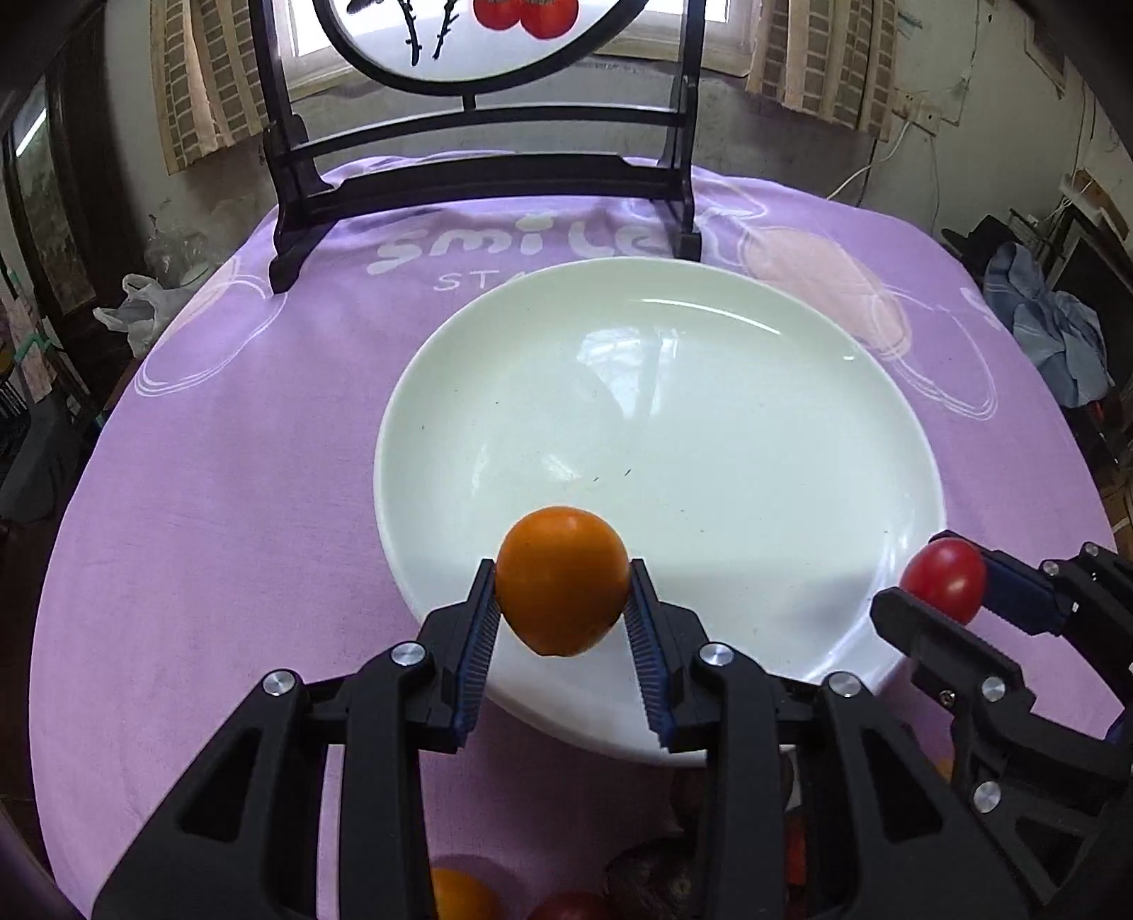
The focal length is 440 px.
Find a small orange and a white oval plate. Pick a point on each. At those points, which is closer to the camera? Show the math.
Small orange: at (564, 563), depth ≈ 10.1 cm
White oval plate: at (686, 404), depth ≈ 21.0 cm
Comparison: 10.1 < 21.0
Answer: small orange
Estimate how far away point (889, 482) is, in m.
0.170
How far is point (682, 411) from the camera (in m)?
0.207
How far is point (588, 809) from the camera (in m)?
0.116
